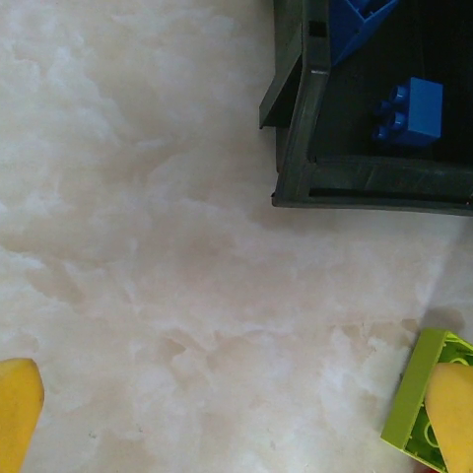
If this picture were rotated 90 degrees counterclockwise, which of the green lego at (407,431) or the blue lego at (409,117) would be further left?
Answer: The blue lego.
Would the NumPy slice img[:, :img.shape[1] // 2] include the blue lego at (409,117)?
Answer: No.
